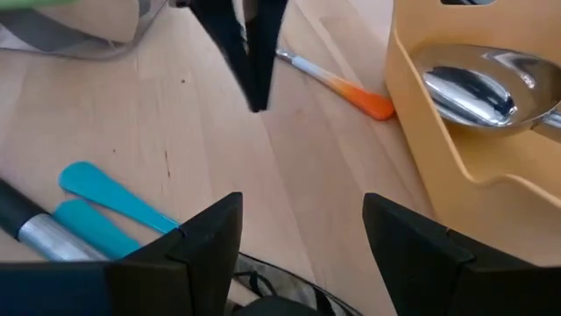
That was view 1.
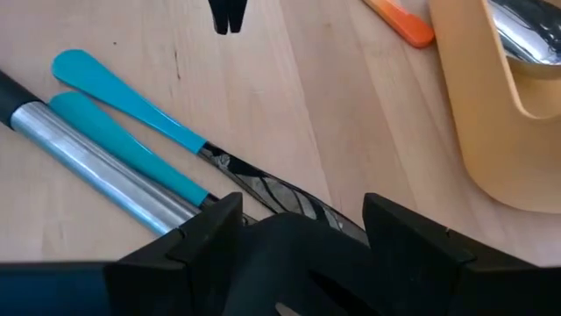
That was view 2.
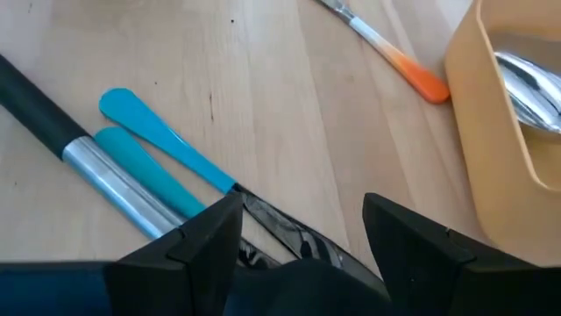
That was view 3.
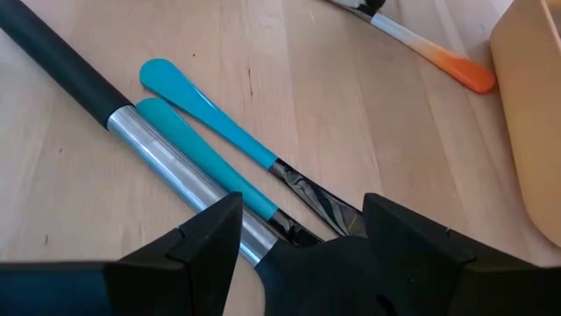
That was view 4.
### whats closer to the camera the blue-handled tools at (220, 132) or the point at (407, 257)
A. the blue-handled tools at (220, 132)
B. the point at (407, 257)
B

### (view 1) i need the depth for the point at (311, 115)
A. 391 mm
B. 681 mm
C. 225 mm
C

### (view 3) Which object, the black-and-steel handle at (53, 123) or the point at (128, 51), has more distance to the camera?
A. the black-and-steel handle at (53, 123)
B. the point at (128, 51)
B

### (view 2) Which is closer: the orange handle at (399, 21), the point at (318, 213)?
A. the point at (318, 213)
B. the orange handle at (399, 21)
A

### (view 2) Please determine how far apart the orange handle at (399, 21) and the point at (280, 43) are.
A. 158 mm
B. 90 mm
B

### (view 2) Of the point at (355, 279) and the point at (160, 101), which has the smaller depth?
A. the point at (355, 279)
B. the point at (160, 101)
A

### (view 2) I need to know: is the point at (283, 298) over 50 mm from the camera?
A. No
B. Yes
B

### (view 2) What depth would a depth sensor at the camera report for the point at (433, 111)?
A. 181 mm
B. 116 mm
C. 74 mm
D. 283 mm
A

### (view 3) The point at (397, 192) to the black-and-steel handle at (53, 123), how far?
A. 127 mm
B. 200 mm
B

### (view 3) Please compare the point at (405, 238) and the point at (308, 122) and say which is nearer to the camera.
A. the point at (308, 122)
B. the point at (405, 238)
B

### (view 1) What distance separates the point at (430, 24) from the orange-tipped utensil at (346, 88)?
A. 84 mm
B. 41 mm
A

